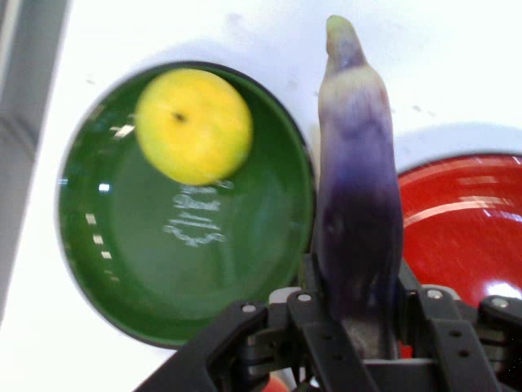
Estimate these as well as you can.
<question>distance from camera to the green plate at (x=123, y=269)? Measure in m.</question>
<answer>0.422 m</answer>
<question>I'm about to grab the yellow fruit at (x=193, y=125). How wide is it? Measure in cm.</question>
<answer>8.8 cm</answer>
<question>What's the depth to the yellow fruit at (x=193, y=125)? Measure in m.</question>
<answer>0.340 m</answer>
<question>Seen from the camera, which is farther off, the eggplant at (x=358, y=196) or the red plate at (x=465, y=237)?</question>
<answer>The red plate</answer>
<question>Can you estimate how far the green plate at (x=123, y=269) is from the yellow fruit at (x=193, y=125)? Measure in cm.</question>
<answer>15.5 cm</answer>
